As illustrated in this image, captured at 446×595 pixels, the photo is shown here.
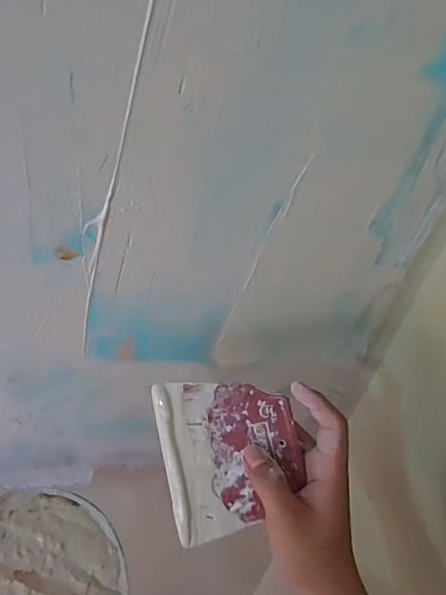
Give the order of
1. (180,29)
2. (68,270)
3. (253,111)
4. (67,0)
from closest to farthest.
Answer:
1. (67,0)
2. (180,29)
3. (253,111)
4. (68,270)

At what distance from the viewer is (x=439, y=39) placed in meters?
0.286

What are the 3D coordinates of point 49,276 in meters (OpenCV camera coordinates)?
(-0.128, -0.015, 0.308)

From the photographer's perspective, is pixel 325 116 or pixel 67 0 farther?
pixel 325 116

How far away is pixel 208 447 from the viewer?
1.166 ft

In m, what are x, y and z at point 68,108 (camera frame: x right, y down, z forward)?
(-0.088, -0.106, 0.240)

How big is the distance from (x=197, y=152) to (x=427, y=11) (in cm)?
14.6

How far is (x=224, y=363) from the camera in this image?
1.424 ft

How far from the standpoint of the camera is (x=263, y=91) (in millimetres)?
273

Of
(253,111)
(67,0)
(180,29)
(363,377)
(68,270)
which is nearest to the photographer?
(67,0)

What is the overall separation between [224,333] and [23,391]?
7.42 inches

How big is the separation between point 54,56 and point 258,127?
0.416 feet

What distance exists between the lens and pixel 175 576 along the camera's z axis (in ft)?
4.183

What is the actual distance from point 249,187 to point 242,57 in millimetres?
82

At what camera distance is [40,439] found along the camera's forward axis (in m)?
0.428

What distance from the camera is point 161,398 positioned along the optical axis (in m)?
0.356

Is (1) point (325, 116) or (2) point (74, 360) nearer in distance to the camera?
(1) point (325, 116)

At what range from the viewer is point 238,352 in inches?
16.85

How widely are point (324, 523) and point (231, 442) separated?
0.270ft

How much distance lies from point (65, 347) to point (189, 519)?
16.8 centimetres

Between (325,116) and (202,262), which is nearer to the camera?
(325,116)

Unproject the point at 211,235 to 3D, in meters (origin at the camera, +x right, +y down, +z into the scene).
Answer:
(-0.012, -0.045, 0.328)

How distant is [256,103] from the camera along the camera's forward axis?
27.5 centimetres
